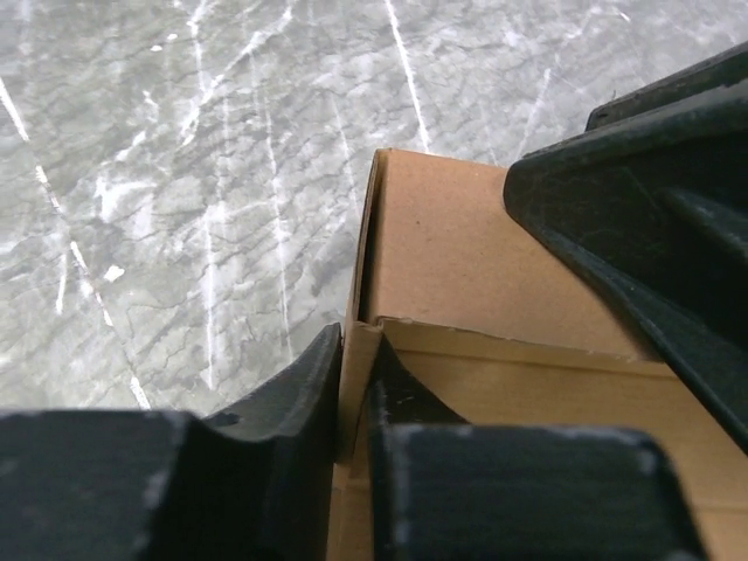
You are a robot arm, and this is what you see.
Say whether the arm needs to shift left or right to align with the plain brown cardboard paper box at pixel (484, 316). Reply in plain English.
Answer: My answer: right.
